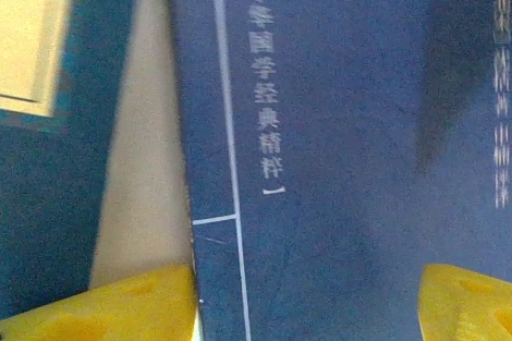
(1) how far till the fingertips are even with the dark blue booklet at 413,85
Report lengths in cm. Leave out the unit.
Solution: 2.5
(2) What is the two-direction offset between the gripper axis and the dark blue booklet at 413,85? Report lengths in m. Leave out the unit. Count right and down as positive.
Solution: [0.025, -0.038]
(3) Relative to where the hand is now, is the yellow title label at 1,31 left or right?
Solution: left
